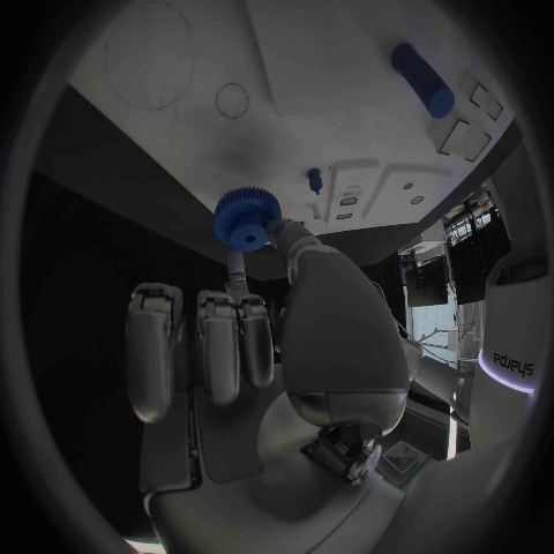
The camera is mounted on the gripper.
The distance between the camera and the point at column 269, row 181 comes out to 15.9 cm.
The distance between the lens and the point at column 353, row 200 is 18.2 cm.
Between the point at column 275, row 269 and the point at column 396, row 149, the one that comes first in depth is the point at column 396, row 149.
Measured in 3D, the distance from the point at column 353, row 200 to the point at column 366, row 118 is 10.3 cm.
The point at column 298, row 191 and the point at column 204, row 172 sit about 10.9 cm from each other.
